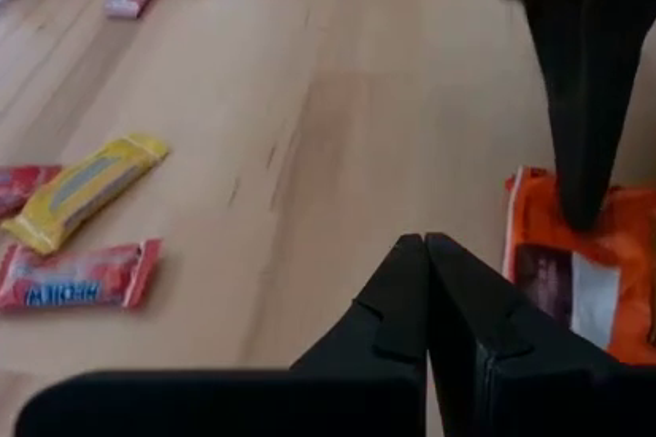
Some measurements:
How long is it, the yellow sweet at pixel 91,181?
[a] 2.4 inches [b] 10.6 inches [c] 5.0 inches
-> a
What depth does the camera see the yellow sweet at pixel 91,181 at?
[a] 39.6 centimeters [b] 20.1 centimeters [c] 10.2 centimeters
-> b
